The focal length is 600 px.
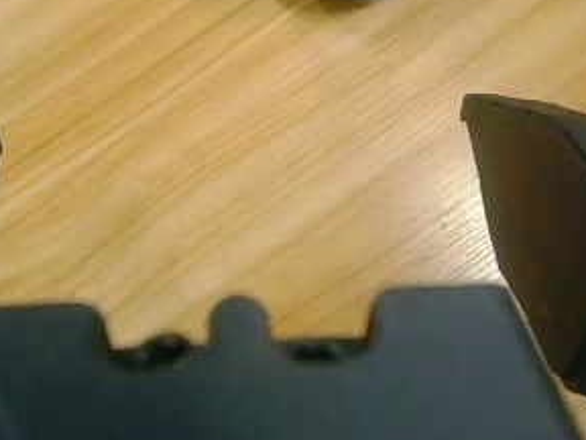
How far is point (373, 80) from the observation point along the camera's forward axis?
0.298m

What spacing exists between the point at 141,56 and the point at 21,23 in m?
0.066

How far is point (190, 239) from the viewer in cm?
28.4

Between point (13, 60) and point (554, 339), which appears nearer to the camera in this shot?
point (554, 339)

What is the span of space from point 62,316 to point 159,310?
228 mm

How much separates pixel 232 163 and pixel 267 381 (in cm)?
24.3

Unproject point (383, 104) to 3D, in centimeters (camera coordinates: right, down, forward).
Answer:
(4.4, -5.6, 29.7)

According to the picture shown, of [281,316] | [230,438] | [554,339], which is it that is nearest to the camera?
[230,438]

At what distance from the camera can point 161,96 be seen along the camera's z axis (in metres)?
0.293

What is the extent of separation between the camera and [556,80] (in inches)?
11.88

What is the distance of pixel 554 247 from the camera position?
97mm

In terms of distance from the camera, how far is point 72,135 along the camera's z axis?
0.288m

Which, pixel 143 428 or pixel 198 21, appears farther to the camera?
pixel 198 21

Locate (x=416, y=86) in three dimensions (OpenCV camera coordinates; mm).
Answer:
(60, -66, 299)

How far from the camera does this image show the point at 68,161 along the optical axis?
0.938 ft

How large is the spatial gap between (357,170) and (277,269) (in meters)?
0.061

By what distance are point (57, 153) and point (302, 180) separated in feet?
0.395

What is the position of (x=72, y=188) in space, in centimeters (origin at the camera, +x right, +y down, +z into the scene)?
(-10.7, -1.5, 28.5)

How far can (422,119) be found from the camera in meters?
0.297

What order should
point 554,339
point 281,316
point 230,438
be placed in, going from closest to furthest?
point 230,438, point 554,339, point 281,316

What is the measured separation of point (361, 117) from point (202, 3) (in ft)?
0.328

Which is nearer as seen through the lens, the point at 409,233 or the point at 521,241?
the point at 521,241

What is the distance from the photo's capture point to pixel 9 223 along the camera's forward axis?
0.281m
